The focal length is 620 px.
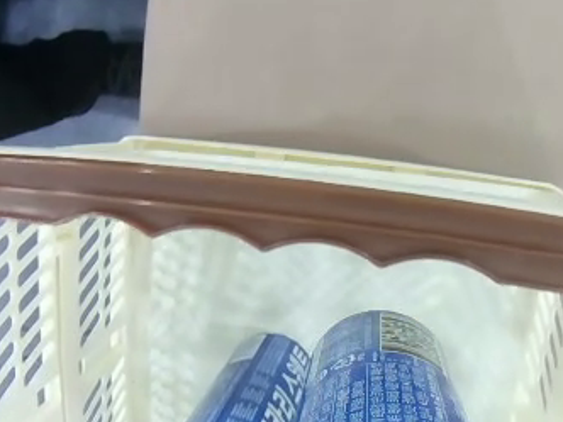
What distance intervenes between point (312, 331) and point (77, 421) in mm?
141

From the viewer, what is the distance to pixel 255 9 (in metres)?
0.330

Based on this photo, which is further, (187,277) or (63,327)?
(187,277)

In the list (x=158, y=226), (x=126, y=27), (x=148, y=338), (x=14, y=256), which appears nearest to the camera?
(x=158, y=226)

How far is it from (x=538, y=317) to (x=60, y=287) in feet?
0.800

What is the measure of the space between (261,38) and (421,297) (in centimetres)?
16.9

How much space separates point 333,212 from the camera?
13.2 cm

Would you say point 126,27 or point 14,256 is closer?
point 14,256

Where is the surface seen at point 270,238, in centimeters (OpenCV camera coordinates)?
(-0.2, 0.6, 13.5)

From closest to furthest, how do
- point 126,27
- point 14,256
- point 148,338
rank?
point 14,256 → point 148,338 → point 126,27

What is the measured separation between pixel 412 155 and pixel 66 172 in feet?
0.723

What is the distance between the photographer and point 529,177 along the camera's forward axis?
0.315 meters

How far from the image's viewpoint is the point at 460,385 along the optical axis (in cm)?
33.6

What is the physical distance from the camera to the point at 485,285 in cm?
32.5

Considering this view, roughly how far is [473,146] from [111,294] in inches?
8.44

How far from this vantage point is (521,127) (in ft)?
1.026

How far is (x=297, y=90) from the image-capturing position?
332 millimetres

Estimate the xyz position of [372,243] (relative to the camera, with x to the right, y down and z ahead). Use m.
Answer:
(0.019, 0.007, 0.131)

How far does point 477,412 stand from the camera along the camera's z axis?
334mm

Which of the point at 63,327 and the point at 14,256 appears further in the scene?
the point at 63,327

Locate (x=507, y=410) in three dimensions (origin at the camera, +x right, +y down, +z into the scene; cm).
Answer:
(12.9, 11.3, 32.2)

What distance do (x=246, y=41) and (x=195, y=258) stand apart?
12.6cm

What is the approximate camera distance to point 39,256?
0.834ft
